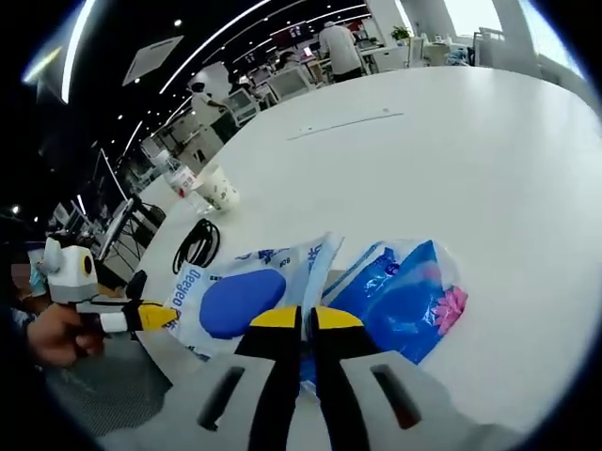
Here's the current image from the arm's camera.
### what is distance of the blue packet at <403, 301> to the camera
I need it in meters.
0.121 meters

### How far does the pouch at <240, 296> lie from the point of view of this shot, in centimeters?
15.9 centimeters

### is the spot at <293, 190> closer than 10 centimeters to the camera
no

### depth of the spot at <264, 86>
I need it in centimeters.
276.5 centimeters

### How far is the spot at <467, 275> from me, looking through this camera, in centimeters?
12.0 centimeters

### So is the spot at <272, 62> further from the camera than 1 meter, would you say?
yes

